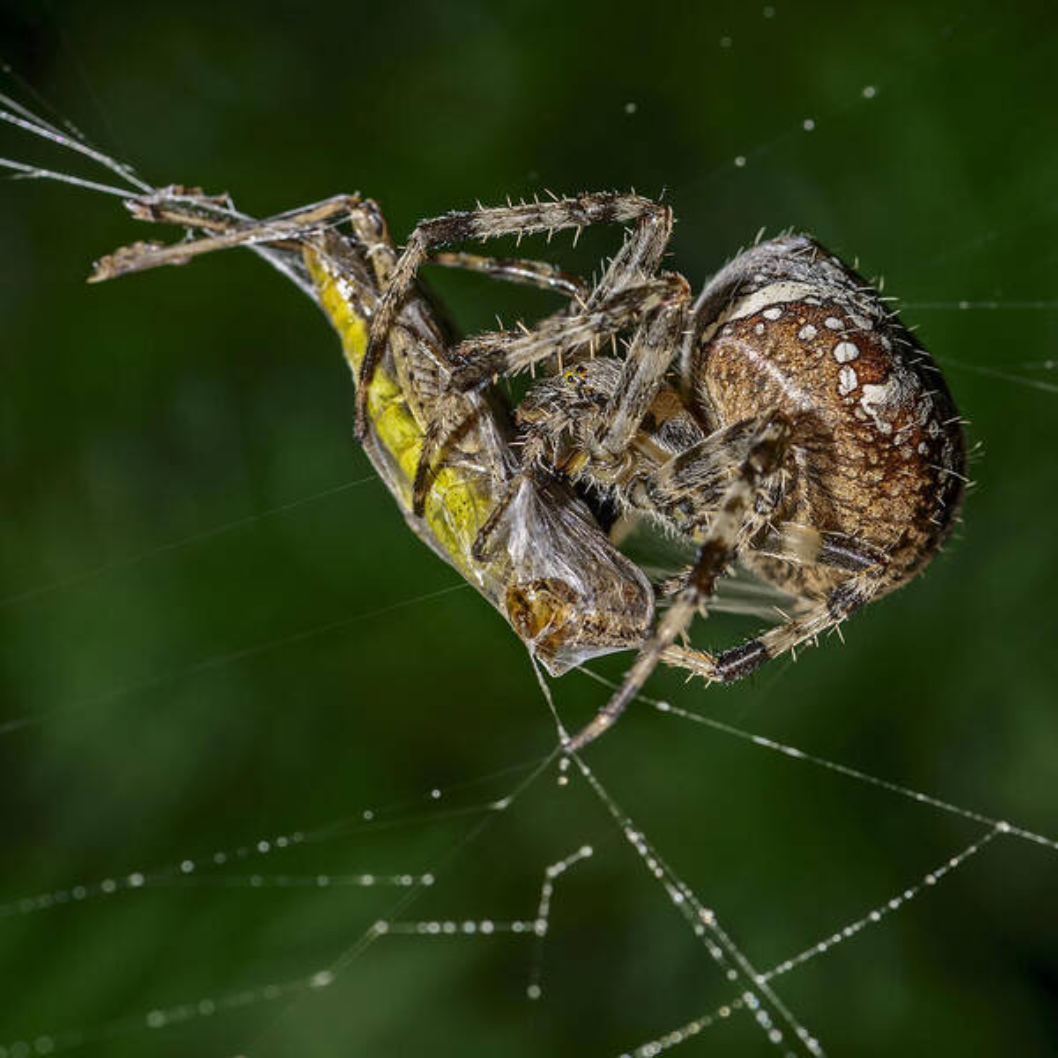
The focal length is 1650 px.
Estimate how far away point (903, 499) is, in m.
0.062
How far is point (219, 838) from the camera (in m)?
0.081
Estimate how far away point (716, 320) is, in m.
0.065
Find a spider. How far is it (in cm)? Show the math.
Pixel: (718, 422)
Edge pixels: (411, 237), (940, 543)
Span in the image = sqrt((940 - 411)**2 + (543 - 237)**2) = 611 px
Real span ~ 2.3 cm
Depth = focal length * real span / span in the image = 1650 * 2.3 / 611 = 6.2 cm
